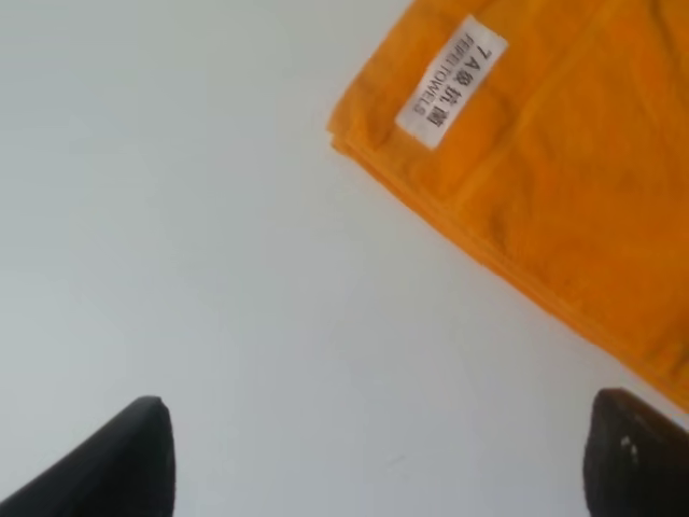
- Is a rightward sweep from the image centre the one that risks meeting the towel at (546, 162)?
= yes
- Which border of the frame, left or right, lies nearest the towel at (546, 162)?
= right
